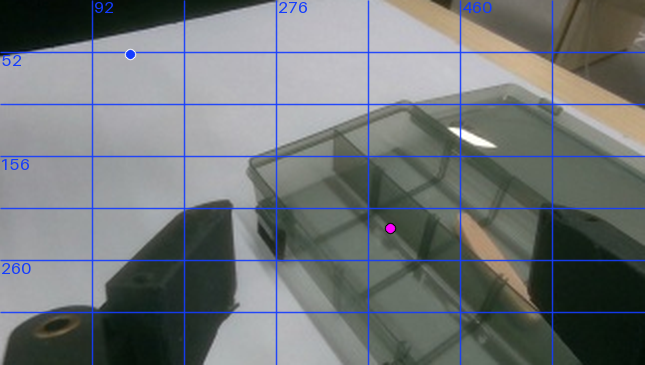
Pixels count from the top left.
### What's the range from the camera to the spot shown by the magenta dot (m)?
About 0.277 m

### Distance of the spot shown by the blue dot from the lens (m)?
About 0.442 m

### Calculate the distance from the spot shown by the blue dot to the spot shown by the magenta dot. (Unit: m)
About 0.325 m

